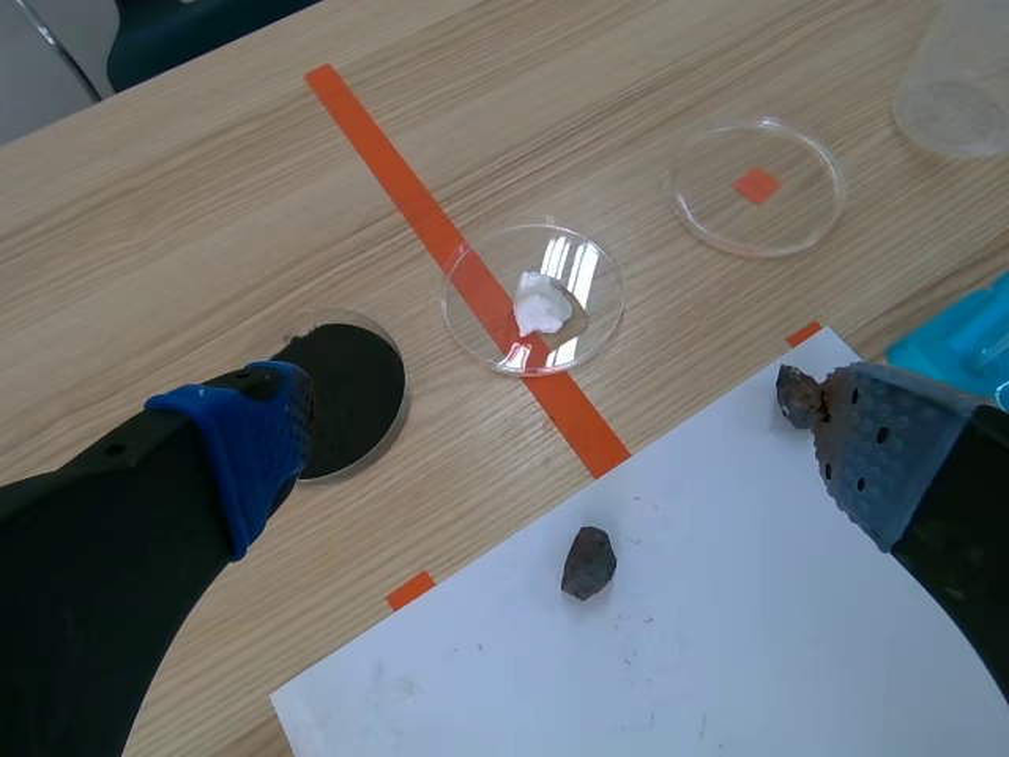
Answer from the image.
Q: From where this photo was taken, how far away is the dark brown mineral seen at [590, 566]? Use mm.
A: 236
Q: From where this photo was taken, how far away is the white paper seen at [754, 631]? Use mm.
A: 240
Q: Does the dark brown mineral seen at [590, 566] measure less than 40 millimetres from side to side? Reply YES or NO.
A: YES
